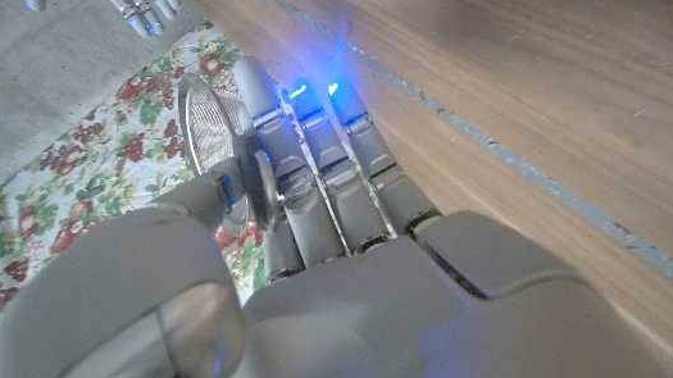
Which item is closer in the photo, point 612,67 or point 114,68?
point 612,67

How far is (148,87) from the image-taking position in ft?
2.631

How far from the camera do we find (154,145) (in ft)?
2.313

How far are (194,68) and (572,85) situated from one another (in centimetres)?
86.0

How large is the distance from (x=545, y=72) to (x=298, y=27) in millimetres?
335

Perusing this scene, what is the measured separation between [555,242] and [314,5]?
0.362 m

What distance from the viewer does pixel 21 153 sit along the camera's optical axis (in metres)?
0.763

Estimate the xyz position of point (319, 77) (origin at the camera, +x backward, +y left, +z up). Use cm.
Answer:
(-48.3, 3.0, 17.3)

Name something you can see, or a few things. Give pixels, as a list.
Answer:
- sieve (208, 141)

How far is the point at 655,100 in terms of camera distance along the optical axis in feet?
0.544

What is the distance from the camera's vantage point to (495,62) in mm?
221

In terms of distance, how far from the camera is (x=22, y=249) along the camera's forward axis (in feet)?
2.122

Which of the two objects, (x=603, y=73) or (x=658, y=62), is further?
(x=603, y=73)

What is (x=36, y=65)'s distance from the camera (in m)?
0.690

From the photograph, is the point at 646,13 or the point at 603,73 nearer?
the point at 646,13

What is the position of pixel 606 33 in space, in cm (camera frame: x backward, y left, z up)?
(-16.2, -14.3, 7.6)

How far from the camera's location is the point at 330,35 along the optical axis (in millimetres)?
371

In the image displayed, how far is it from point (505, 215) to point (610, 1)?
226 millimetres
